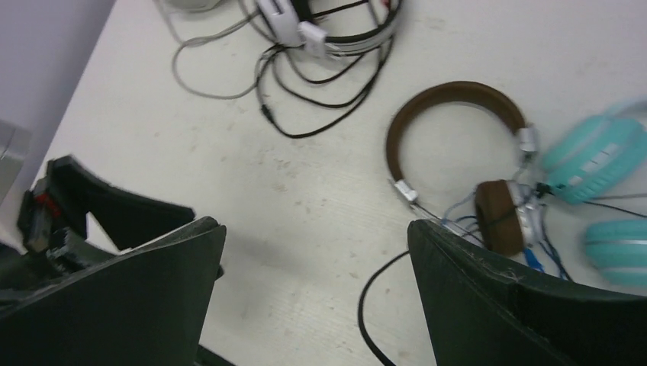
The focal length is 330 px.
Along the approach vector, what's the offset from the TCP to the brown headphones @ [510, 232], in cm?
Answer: Looks like 6.9 centimetres.
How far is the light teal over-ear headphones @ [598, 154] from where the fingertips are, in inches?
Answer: That's about 10.8 inches.
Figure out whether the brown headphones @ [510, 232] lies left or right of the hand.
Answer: Should be right.
